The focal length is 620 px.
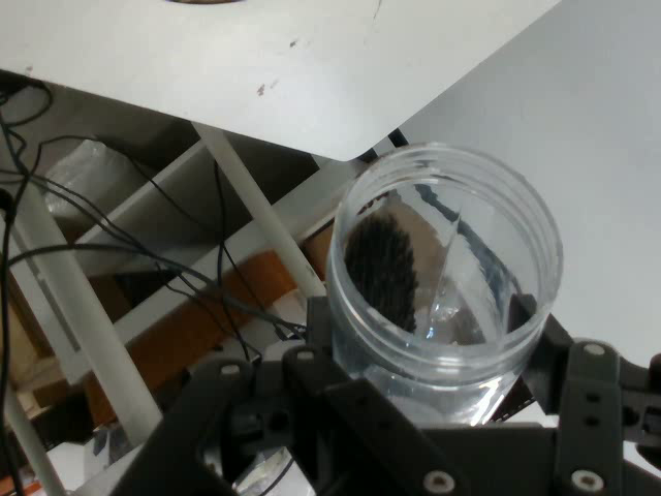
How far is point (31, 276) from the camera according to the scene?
4.415 ft

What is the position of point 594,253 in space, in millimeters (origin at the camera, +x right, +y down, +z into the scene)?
(400, 10, 957)

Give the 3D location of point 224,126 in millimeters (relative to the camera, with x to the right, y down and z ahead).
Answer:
(-80, -90, 467)

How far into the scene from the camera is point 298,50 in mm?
430

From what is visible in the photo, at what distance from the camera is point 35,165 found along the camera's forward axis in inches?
51.10

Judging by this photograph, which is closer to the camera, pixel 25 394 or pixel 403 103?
pixel 403 103

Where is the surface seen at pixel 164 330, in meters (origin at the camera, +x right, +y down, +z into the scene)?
(-0.338, 0.169, 1.273)

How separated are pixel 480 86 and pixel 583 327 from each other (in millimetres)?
414

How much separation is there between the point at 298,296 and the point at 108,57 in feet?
2.884

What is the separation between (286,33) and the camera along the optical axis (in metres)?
0.404

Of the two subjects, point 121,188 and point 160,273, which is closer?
point 121,188

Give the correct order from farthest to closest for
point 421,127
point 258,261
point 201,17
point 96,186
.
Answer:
point 96,186
point 258,261
point 421,127
point 201,17

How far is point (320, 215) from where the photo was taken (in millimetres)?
1191

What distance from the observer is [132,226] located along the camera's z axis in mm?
1342

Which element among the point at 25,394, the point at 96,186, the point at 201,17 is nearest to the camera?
the point at 201,17

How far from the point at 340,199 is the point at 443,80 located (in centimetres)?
53.8

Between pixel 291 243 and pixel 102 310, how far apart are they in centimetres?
43.4

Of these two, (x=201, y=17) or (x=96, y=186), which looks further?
(x=96, y=186)

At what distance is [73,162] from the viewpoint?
136.1cm

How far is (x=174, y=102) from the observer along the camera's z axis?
402 mm

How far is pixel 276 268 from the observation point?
1.173m

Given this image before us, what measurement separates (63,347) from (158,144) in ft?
1.677
